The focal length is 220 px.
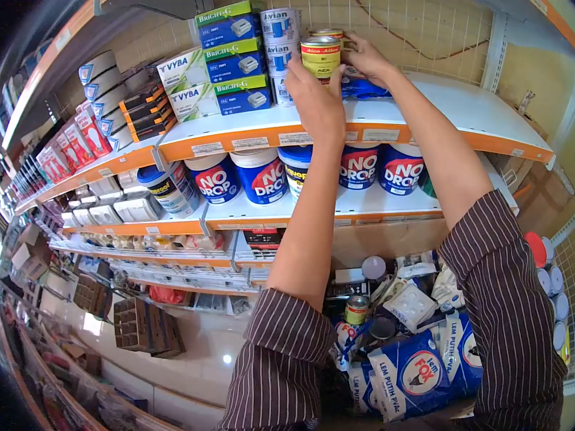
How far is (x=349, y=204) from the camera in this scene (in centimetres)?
48.5

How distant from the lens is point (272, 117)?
344 millimetres

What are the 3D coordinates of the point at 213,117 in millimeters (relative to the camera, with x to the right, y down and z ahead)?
(-138, -179, 364)

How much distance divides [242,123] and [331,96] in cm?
16.0

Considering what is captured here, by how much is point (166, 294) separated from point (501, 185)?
66.91 inches

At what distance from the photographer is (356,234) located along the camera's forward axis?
450 mm

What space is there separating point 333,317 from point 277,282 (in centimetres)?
43.7

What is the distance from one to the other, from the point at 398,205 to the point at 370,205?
6.5 cm

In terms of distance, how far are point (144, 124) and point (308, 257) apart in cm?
40.2

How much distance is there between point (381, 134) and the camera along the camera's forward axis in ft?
0.970

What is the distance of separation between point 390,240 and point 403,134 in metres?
0.273

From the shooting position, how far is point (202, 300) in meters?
1.321

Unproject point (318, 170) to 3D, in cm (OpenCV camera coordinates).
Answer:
(3.5, -5.0, 24.3)

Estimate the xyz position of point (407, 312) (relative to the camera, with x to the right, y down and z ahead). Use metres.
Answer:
(0.272, 0.224, 0.420)

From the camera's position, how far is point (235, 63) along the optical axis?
281 millimetres

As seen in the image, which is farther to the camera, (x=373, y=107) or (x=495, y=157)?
(x=495, y=157)

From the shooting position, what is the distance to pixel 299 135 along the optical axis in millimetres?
319

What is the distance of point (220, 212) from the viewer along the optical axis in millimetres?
520

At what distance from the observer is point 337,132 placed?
0.247m
